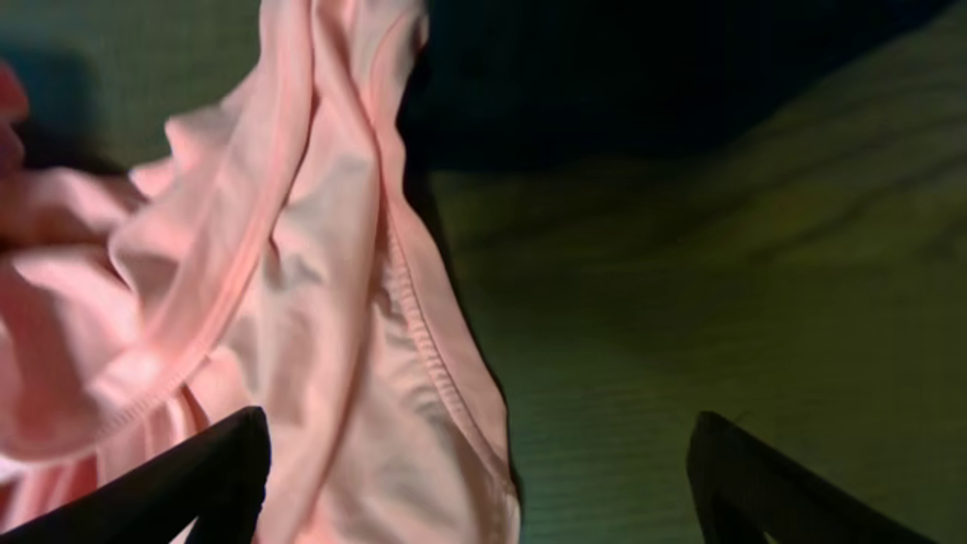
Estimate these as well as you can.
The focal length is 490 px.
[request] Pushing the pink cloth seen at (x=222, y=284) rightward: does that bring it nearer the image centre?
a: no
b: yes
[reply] b: yes
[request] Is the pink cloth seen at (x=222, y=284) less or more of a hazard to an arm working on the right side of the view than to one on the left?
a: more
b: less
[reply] b: less
